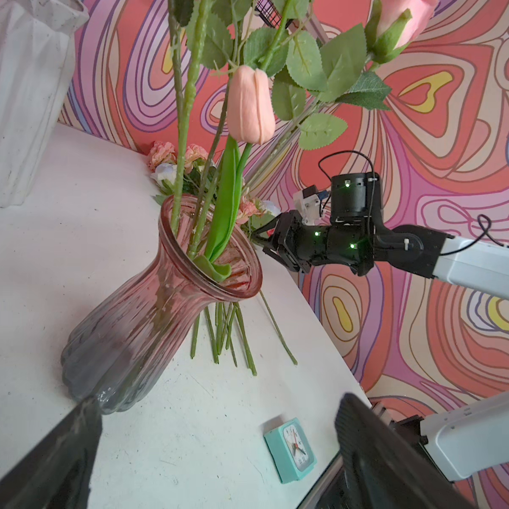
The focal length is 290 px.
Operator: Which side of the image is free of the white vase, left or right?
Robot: right
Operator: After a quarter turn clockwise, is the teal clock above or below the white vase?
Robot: below
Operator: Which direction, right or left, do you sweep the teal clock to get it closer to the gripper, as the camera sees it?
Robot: left
